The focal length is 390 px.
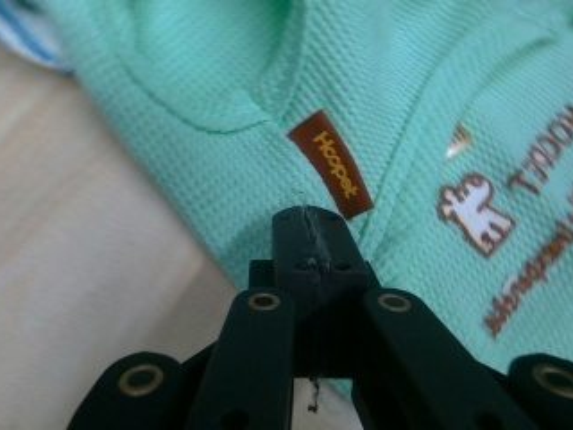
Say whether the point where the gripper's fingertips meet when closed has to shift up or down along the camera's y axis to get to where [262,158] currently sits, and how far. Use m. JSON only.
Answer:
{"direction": "up", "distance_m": 0.022}

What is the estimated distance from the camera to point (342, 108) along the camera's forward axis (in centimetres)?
10.7

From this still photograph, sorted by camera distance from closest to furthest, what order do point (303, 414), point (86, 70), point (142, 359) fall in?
point (142, 359) → point (303, 414) → point (86, 70)

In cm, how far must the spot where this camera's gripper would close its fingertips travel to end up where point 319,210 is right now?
1.9

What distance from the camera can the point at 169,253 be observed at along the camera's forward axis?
0.363ft

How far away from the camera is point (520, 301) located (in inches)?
4.00

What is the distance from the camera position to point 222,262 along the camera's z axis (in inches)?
3.97

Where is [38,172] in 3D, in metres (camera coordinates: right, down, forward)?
(-0.073, -0.012, 0.111)

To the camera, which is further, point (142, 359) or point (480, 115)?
point (480, 115)

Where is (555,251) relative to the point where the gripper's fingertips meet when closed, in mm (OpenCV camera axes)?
(79, 4, 9)

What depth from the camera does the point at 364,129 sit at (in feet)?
0.35

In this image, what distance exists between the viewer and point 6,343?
100mm

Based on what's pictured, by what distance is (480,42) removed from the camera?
0.419ft

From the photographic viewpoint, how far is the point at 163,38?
10.9 cm

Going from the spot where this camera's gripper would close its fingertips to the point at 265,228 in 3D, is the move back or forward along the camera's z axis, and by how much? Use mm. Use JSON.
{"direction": "back", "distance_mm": 18}

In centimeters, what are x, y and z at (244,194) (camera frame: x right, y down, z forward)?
(-1.1, -0.5, 9.7)

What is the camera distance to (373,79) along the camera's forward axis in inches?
4.46

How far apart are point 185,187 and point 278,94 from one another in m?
0.04

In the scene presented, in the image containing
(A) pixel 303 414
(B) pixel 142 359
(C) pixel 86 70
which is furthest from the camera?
(C) pixel 86 70

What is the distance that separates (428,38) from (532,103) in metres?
0.04

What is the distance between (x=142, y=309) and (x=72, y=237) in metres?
0.03

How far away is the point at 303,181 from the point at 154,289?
0.05m

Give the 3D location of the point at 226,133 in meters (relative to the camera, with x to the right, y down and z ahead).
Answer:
(-0.016, -0.021, 0.100)

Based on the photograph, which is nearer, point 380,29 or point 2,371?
point 2,371

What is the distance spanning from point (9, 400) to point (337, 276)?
9.2 centimetres

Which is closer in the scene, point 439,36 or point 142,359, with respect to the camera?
point 142,359

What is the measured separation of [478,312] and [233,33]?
4.08 inches
